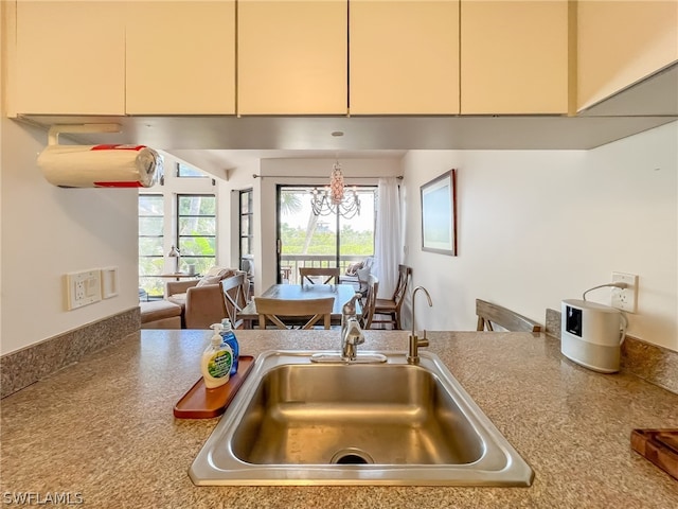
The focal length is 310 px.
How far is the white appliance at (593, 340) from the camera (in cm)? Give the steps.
Opposite edges: (594, 302), (594, 371)
Real size ≈ 20.9 cm
Size in the image = 371 − 302 = 69 px
Depth = focal length × real size / size in the image = 310 × 20.9 / 69 = 93.9 cm
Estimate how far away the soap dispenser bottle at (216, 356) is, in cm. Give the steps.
Opposite edges: (219, 323), (215, 388)
Real size ≈ 17.3 cm
Size in the image = √((219 − 215)² + (388 − 323)²) = 65 px
Depth = focal length × real size / size in the image = 310 × 17.3 / 65 = 82.5 cm
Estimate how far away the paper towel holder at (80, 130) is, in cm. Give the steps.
Opposite edges: (47, 139), (119, 124)
Real size ≈ 21.6 cm
Size in the image = √((119 − 47)² + (139 − 124)²) = 74 px
Depth = focal length × real size / size in the image = 310 × 21.6 / 74 = 90.5 cm
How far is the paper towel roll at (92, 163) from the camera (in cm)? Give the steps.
Opposite edges: (38, 165), (163, 165)
Real size ≈ 34.9 cm
Size in the image = 163 − 38 = 125 px
Depth = focal length × real size / size in the image = 310 × 34.9 / 125 = 86.6 cm
